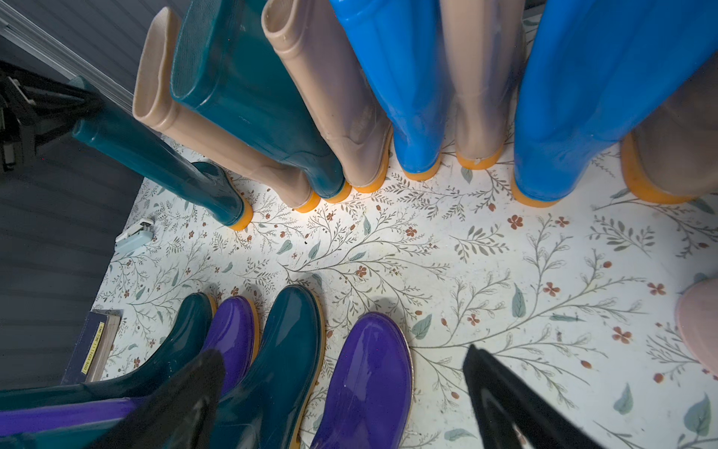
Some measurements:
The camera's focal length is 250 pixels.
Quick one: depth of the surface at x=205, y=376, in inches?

It's roughly 3.3 inches from the lens.

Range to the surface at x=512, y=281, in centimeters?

It's 29.6 centimeters away.

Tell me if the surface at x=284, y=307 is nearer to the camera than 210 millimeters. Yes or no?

no

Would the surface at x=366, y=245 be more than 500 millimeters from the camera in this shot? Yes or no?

no

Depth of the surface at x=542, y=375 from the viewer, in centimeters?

25.9 centimeters.

